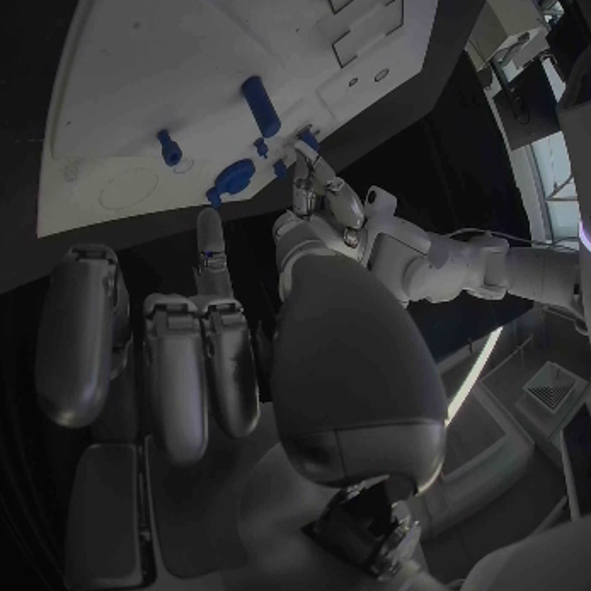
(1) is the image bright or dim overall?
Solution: It's pretty dim overall, with a lot of dark areas.
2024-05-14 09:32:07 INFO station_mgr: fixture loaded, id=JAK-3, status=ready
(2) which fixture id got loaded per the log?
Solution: JAK-3
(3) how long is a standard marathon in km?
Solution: About 42.2 km
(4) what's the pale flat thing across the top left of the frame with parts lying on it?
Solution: A white board or tabletop
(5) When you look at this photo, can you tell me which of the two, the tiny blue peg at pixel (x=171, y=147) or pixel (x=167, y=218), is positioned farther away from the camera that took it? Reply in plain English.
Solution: Pixel (x=167, y=218) is further.
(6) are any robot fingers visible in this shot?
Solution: Yes, there are several grey robot fingers in view.
